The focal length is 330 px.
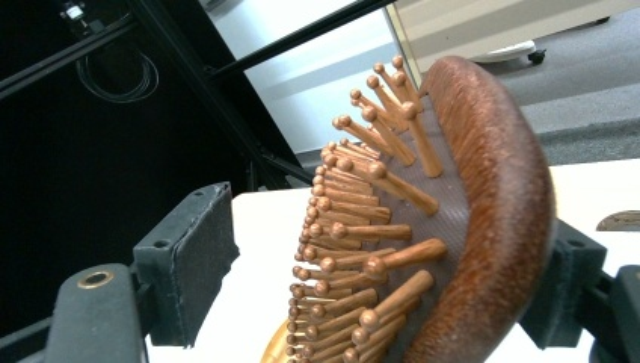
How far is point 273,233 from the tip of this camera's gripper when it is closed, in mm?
334

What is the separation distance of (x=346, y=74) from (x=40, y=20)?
3.537 feet

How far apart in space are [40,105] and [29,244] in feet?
1.46

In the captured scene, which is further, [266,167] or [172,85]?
[266,167]

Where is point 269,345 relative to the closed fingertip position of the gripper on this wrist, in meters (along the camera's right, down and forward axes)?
(-0.036, 0.084, 0.067)

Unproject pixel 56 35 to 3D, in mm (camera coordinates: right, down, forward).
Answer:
(-883, -489, 1096)

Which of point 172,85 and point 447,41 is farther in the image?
point 172,85

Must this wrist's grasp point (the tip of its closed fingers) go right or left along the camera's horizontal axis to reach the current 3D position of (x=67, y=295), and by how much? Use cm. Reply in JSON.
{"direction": "left", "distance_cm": 5.6}

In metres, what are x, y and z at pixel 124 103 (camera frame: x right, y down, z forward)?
(-0.742, -0.295, 1.243)

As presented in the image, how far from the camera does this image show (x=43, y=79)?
40.23 inches

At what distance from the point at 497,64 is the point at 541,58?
0.689ft

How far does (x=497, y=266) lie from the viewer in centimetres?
3.9

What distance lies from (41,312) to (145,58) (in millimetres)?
958

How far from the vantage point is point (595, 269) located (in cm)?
6.6

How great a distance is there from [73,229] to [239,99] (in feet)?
2.53

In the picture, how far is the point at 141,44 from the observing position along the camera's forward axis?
4.169ft

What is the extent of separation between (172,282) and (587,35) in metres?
1.97

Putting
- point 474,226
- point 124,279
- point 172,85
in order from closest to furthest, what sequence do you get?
1. point 474,226
2. point 124,279
3. point 172,85

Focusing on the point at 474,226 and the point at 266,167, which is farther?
the point at 266,167

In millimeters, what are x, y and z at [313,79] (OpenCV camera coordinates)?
(-26, -456, 1474)

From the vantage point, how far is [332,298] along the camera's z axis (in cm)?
7.2

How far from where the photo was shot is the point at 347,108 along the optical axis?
59.10 inches

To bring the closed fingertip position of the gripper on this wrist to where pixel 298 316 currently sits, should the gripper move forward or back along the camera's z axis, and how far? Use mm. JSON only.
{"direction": "back", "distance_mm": 34}

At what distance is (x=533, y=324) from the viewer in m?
0.07

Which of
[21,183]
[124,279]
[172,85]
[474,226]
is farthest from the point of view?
[172,85]

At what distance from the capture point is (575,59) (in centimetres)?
137.4

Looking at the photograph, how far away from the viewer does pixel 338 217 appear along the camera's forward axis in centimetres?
6.9
